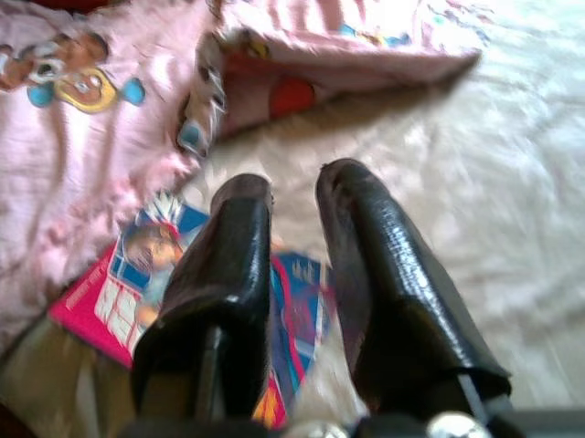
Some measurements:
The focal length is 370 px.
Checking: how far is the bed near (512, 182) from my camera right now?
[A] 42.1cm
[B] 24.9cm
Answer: [A] 42.1cm
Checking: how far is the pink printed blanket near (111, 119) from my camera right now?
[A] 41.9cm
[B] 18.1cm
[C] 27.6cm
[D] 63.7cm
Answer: [A] 41.9cm
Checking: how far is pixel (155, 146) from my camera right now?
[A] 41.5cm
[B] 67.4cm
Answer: [A] 41.5cm
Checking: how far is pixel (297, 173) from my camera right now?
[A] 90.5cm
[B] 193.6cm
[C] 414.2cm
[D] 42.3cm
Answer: [D] 42.3cm
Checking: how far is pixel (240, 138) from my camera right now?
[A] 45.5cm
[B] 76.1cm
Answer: [A] 45.5cm
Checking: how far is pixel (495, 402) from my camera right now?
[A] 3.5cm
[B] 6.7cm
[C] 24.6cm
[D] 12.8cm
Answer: [B] 6.7cm
